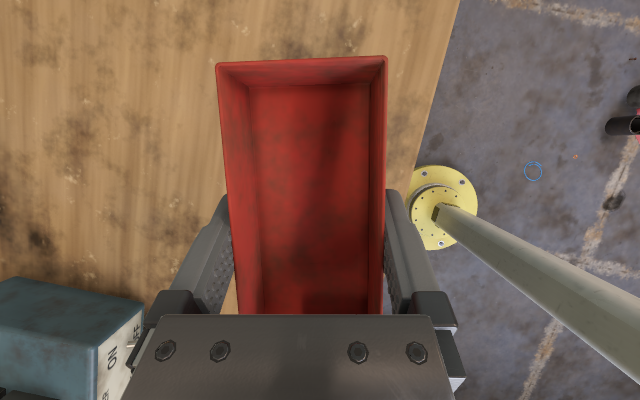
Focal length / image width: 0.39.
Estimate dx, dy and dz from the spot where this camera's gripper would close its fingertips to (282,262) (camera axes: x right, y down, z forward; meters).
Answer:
(-0.016, 0.032, 0.016)

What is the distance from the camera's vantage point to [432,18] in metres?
0.228

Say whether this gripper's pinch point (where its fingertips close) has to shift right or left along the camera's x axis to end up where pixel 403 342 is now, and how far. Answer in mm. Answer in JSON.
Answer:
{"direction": "right", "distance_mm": 23}

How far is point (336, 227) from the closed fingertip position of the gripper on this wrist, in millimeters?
21

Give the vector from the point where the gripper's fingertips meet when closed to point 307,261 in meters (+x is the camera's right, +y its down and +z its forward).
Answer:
(-0.002, 0.032, 0.015)

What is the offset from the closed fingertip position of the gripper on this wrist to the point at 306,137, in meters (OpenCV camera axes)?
(-0.002, -0.033, 0.002)

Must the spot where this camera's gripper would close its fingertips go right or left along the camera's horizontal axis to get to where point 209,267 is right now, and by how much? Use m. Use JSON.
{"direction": "left", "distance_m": 0.034}

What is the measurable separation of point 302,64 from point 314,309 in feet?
0.405

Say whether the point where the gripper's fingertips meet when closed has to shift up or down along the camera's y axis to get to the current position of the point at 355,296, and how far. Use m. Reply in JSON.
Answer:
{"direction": "down", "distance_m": 0.052}

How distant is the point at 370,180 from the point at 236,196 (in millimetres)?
63

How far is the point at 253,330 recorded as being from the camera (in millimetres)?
65

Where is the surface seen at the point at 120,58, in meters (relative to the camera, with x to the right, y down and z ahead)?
(-0.184, -0.130, 0.246)

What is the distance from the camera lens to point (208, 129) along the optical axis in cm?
25.6

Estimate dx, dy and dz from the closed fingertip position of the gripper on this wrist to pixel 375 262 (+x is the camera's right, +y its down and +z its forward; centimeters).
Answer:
(2.9, 2.6, -1.1)

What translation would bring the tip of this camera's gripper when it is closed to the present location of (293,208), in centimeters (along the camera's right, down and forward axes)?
(-0.9, 0.3, 0.9)

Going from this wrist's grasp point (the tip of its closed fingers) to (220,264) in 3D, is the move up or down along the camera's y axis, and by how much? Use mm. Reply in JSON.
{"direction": "down", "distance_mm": 22}

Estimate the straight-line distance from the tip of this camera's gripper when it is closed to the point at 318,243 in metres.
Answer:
0.025

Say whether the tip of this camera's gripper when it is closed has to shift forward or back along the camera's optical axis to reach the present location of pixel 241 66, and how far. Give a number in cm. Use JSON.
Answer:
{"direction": "back", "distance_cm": 3.5}

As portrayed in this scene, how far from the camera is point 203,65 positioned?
0.800 ft
